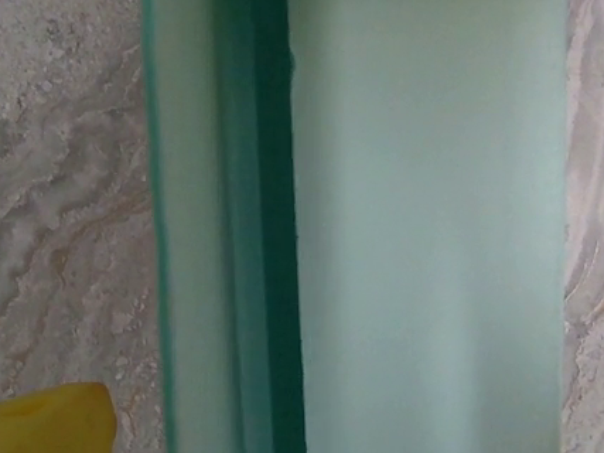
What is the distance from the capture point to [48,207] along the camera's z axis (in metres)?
0.221

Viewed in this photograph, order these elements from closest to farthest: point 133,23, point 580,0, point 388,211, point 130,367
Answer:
point 388,211
point 580,0
point 133,23
point 130,367

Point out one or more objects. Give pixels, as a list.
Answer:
- box [422, 234]

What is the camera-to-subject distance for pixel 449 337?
0.239 ft

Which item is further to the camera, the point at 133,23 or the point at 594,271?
the point at 133,23

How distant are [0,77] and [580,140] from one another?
0.690ft

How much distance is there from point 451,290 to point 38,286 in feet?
0.651

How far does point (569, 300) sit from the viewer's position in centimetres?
17.3

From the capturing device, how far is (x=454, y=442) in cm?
7.4

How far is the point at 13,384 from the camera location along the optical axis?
0.238 metres

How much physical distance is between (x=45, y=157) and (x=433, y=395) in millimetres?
190

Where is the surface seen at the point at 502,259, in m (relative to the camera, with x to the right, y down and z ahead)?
(0.027, 0.004, 0.072)

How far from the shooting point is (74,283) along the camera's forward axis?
0.731ft

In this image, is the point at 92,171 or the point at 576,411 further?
the point at 92,171

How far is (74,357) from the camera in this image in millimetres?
228

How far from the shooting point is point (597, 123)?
0.534 ft

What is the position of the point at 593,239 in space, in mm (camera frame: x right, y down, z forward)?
(92, 4, 168)
